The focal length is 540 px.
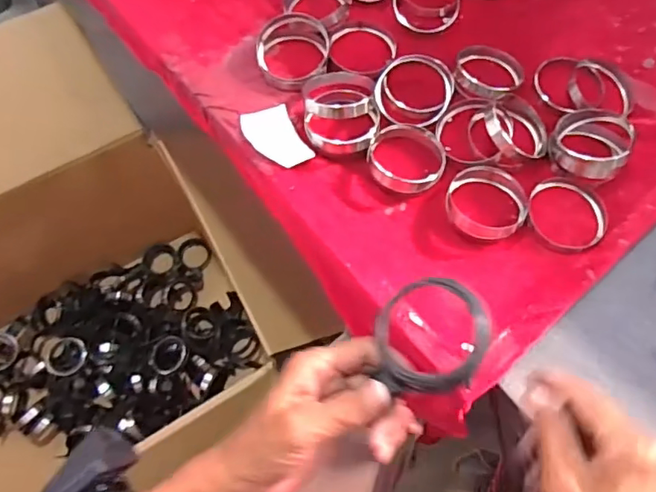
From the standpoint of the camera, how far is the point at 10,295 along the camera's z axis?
3.623 ft

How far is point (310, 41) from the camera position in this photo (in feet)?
1.85

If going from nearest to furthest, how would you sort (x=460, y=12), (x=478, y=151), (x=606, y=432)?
(x=606, y=432)
(x=478, y=151)
(x=460, y=12)

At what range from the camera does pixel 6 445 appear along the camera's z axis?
110.6 centimetres

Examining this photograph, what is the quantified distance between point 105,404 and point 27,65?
2.149ft

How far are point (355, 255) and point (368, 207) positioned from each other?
4.9 centimetres

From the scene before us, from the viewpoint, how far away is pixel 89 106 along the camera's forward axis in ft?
3.82

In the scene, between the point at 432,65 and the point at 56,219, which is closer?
the point at 432,65

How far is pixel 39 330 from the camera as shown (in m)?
1.17

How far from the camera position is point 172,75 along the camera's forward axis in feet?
1.85

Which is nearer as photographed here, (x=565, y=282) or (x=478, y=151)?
(x=565, y=282)

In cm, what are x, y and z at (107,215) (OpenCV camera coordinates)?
(-43.9, -6.3, 112.4)

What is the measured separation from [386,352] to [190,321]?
85.4cm

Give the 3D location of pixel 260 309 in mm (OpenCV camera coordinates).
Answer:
(-98, 92, 817)

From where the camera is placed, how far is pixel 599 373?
449mm

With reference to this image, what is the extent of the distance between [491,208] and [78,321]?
947 millimetres

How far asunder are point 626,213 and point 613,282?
68 mm

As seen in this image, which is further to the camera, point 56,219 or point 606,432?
point 56,219

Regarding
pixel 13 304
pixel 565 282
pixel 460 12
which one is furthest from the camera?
pixel 13 304

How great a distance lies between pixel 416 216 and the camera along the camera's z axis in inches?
19.29

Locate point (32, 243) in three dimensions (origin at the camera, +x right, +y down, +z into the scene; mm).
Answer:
(-549, -6, 1059)

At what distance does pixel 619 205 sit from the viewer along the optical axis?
49.8 centimetres

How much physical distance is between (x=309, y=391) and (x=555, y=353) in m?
0.23
